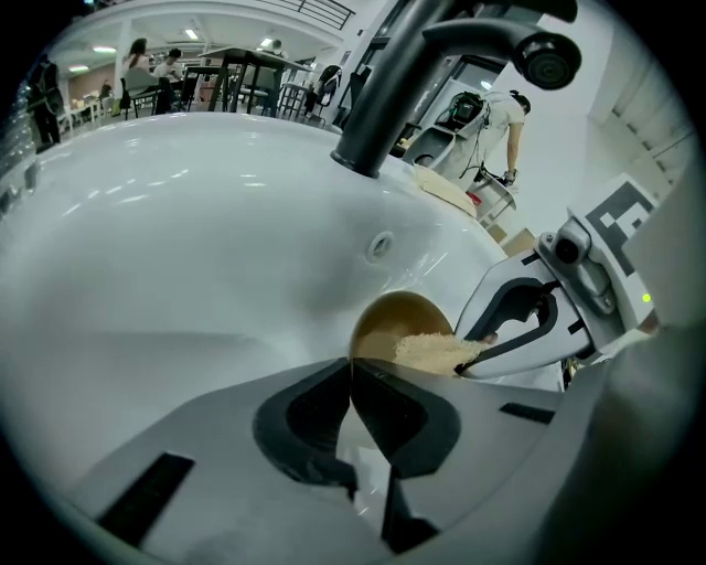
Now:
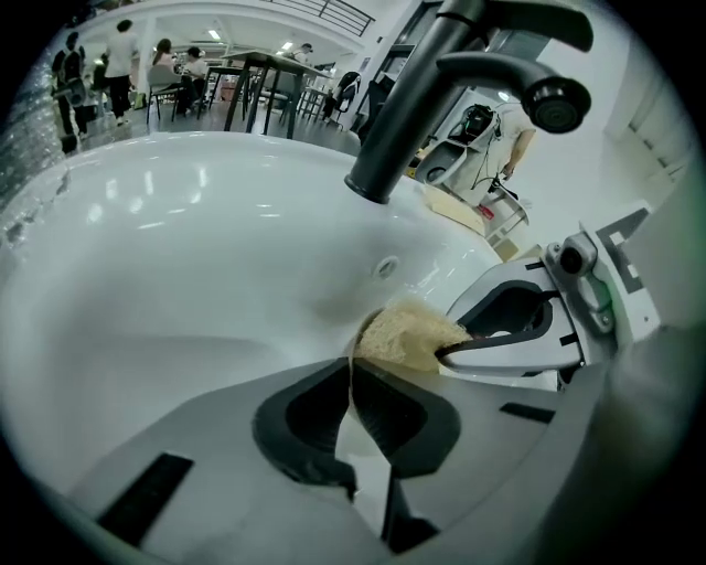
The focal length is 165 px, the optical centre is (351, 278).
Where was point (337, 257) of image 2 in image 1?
[328, 233]
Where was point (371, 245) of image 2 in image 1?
[364, 220]
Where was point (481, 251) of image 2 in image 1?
[474, 231]
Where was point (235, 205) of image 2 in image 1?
[214, 178]
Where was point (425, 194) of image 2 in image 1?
[414, 175]
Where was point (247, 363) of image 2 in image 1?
[236, 358]
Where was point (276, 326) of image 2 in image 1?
[265, 314]
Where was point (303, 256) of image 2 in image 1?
[291, 231]
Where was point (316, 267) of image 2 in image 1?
[305, 244]
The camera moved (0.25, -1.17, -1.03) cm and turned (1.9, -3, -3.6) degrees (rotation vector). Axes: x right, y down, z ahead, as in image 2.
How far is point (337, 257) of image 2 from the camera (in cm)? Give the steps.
Match in image 1: (328, 233)
Lens distortion: small
With the camera's turn undone = (328, 233) rotated by (-1.9, 3, 3.6) degrees = (340, 238)
Disparity in y = 238 − 257 = -19 px
Pixels from centre = 238 − 278 = -40 px
Depth = (focal length × move down − pixels from centre × move ahead) ÷ disparity = (165 × (-1.17) − (-40) × (-1.03)) ÷ (-19) = (-193.05 − 41.2) ÷ (-19) = -234.25 ÷ (-19) = 12.3 cm
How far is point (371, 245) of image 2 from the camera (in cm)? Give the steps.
Match in image 1: (364, 220)
Lens distortion: small
With the camera's turn undone = (364, 220) rotated by (-1.9, 3, 3.6) degrees = (376, 227)
Disparity in y = 227 − 245 = -18 px
Pixels from centre = 227 − 278 = -51 px
Depth = (focal length × move down − pixels from centre × move ahead) ÷ disparity = (165 × (-1.17) − (-51) × (-1.03)) ÷ (-18) = (-193.05 − 52.53) ÷ (-18) = -245.58 ÷ (-18) = 13.6 cm
